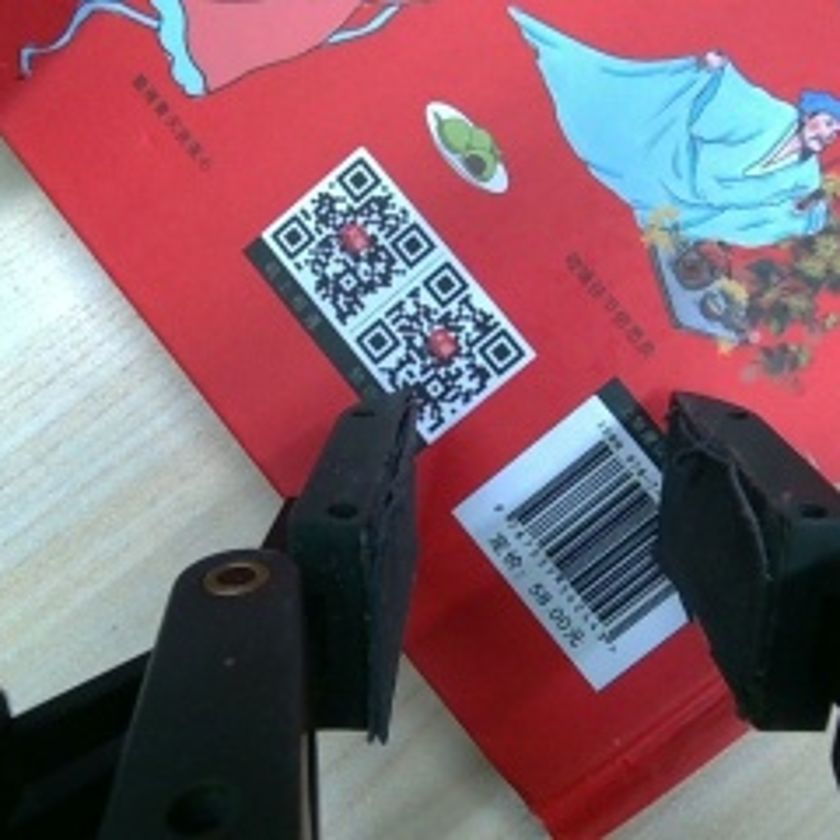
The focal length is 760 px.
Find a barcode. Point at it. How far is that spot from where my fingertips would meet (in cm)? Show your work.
Where the fingertips would meet: pixel (547, 464), depth ≈ 11.2 cm
Barcode: pixel (589, 516), depth ≈ 9.6 cm
Forward = object depth − fingertip depth = 9.6 − 11.2 = -1.6 cm
Right of the fingertips ≈ 0.4 cm
Down from the fingertips ≈ 0.6 cm
Distance = √(forward² + right² + down²) = √((-1.6)² + 0.4² + 0.6²) = 1.8 cm
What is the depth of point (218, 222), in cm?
10.2
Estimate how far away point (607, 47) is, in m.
0.10
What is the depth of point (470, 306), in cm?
9.8
